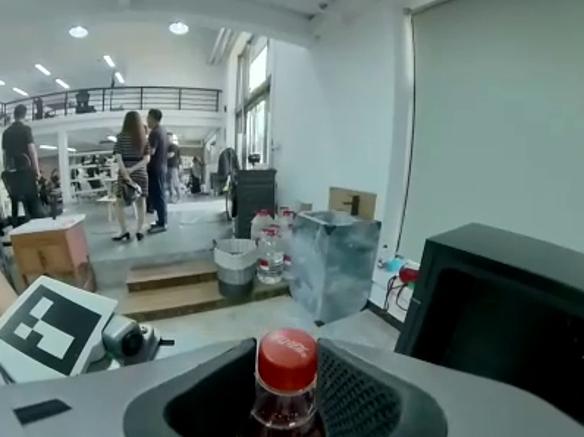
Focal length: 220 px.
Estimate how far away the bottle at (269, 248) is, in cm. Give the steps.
Physical span ≈ 53.0 cm
Opposite edges: (269, 228), (269, 283)
Span in the image = 283 − 228 = 55 px
Depth = focal length × physical span / span in the image = 220 × 53.0 / 55 = 212.0 cm
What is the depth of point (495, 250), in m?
0.277
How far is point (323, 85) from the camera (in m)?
2.048
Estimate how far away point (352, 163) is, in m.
1.854
